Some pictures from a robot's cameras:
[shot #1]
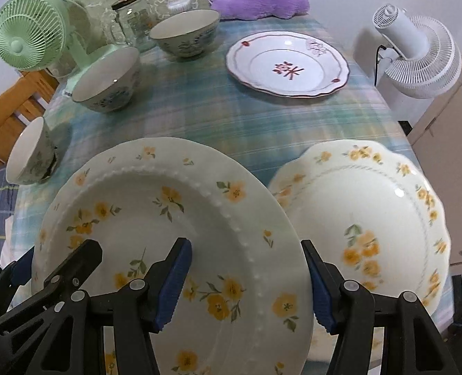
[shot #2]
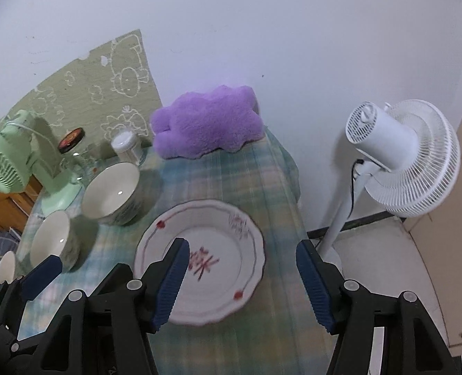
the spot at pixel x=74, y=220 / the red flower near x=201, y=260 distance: 0.324 m
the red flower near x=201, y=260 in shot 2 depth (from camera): 0.275 m
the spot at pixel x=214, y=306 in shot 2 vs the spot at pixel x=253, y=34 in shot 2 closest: The spot at pixel x=214, y=306 in shot 2
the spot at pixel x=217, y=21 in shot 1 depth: 0.259 m
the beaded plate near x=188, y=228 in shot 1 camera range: 0.124 m
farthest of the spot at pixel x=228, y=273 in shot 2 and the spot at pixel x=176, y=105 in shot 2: The spot at pixel x=176, y=105 in shot 2
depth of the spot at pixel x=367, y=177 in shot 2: 0.422 m
